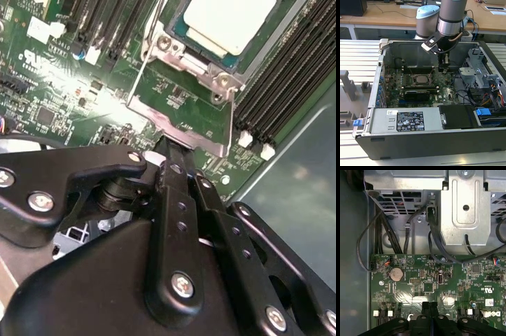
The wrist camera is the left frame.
Report the depth value at the cpu cover @ <145, 111>. [cm]
About 18.9 centimeters
Which object has the greater depth, the case wall @ <323, 181> or the surface at <42, 219>?
The case wall @ <323, 181>
What distance separates the cpu cover @ <145, 111> from the case wall @ <323, 181>? [cm]
About 13.1 centimeters
Estimate depth: the surface at <174, 30>. [cm]
About 16.8 centimeters
Is the surface at <222, 98> farther from the camera than the surface at <84, 210>, or is it the other way around?
The surface at <222, 98>
What is the distance between the camera and the surface at <280, 239>? [cm]
About 11.4 centimeters
